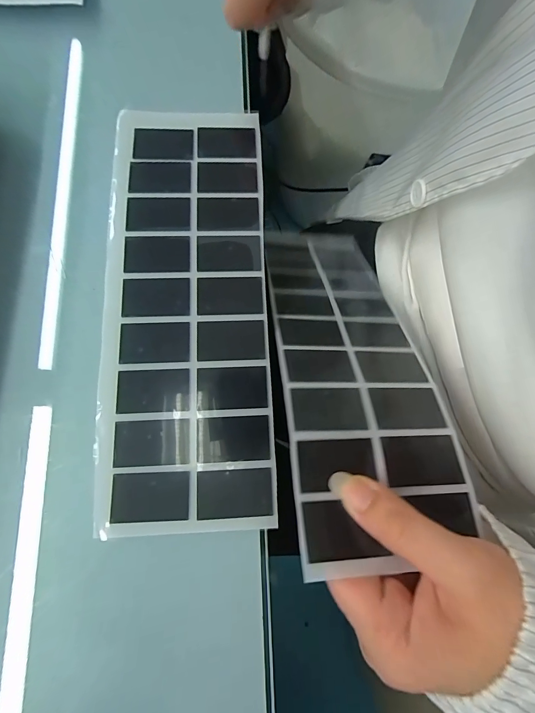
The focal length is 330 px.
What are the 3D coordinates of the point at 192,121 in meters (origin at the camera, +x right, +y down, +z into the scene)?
(-0.052, -0.164, 0.233)

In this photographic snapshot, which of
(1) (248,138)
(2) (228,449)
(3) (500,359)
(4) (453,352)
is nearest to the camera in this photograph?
(2) (228,449)

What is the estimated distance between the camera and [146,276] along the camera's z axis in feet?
0.684

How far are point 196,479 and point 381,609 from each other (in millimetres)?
103

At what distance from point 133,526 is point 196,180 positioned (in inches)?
8.45

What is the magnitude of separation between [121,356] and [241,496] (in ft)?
0.346

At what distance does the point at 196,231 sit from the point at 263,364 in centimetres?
9.8

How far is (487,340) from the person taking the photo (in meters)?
0.219

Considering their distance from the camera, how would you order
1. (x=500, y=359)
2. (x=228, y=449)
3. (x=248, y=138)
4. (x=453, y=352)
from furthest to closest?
(x=453, y=352) > (x=248, y=138) > (x=500, y=359) > (x=228, y=449)

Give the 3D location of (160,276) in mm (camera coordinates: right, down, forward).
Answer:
(-67, -50, 209)

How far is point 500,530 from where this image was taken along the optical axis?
5.76 inches

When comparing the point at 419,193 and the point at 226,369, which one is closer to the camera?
the point at 226,369

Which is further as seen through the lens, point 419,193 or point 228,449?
point 419,193

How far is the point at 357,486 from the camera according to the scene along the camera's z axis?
0.156 meters

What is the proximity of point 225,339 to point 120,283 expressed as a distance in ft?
0.243

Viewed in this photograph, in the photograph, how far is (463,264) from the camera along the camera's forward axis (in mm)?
230

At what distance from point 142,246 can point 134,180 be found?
0.049 metres

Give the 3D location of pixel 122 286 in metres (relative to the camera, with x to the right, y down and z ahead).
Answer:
(-0.089, -0.043, 0.205)

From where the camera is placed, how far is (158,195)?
0.222m

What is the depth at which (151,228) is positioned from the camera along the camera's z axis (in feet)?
0.707

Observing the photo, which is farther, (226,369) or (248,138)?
(248,138)

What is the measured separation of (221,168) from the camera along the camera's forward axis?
0.756 ft

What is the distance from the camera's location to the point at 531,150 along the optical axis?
0.526ft
